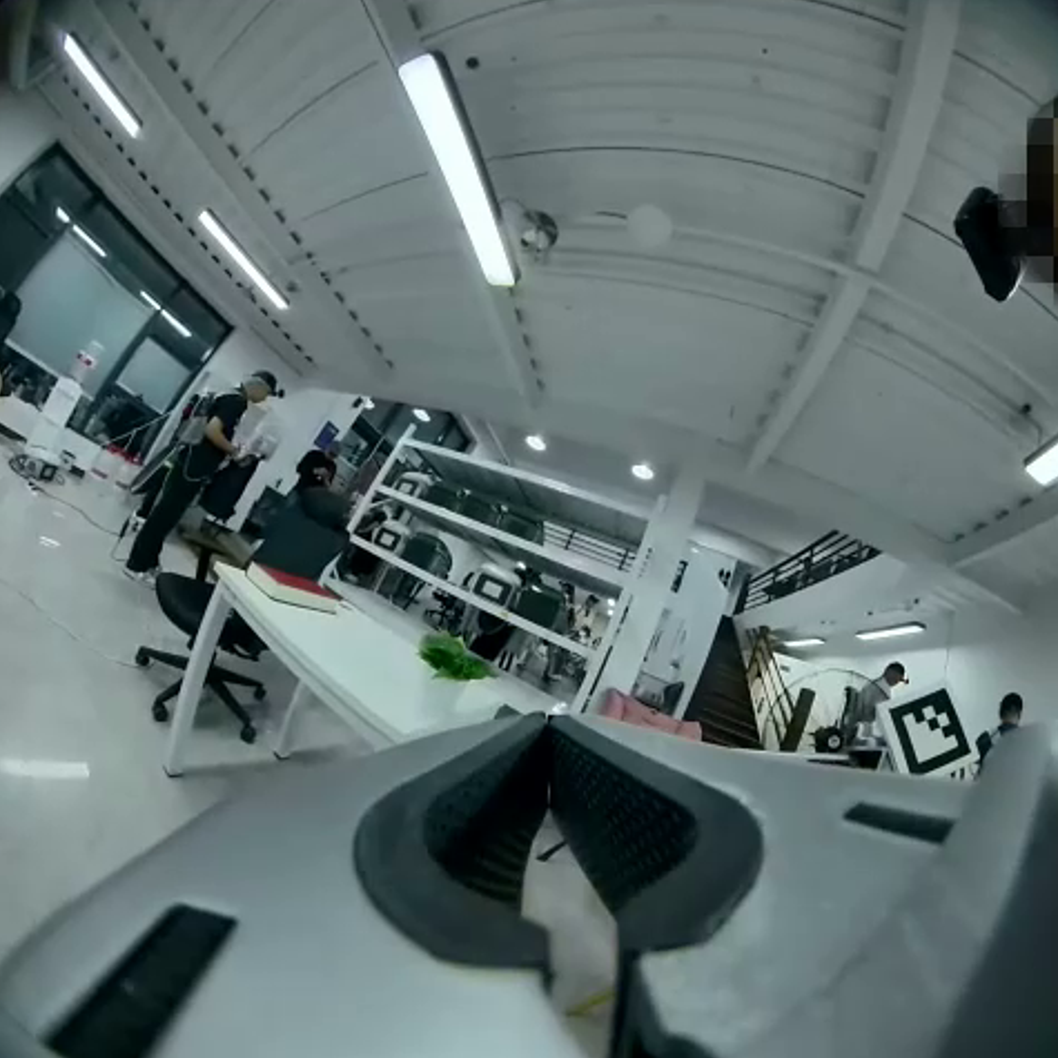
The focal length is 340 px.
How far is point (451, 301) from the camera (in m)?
2.135
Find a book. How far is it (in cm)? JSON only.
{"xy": [290, 589], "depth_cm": 80.2}
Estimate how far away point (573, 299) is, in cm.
176.8
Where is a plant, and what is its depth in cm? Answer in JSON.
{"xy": [442, 651], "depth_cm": 66.6}
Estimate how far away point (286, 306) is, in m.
2.163
